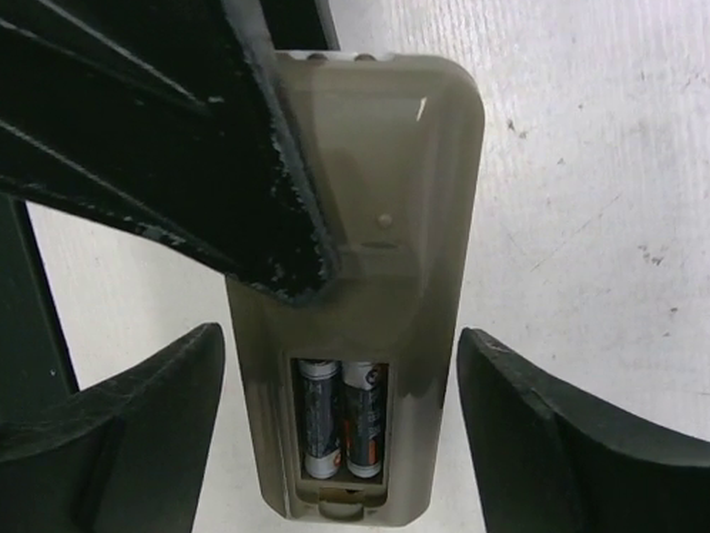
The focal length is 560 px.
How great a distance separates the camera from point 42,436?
0.246ft

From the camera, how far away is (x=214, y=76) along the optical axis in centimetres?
7.6

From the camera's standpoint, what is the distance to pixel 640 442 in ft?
0.243

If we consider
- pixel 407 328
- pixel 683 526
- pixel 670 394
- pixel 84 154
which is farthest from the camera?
pixel 670 394

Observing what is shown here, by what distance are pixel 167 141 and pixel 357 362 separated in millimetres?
58

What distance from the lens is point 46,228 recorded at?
24.8 cm

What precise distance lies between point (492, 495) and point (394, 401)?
0.094ft

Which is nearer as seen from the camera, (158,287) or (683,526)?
(683,526)

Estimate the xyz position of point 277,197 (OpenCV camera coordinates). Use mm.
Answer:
(-12, -11, 86)

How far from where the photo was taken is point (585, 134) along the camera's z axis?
230 mm

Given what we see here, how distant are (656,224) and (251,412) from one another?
7.51 inches

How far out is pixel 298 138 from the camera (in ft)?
0.282

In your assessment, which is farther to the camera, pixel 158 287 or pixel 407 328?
pixel 158 287

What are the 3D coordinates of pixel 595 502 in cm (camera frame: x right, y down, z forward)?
(3.0, 3.0, 7.0)

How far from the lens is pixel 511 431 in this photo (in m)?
0.105

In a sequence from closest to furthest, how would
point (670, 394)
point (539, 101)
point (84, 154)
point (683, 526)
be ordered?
point (683, 526), point (84, 154), point (539, 101), point (670, 394)

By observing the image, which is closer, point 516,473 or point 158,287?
point 516,473

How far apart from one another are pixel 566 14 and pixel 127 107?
199mm

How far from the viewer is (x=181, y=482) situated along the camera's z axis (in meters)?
0.117

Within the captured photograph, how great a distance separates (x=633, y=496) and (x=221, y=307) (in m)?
0.211

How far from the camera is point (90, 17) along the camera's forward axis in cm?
7.2

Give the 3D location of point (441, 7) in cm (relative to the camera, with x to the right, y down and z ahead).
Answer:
(3.4, -10.3, 22.3)
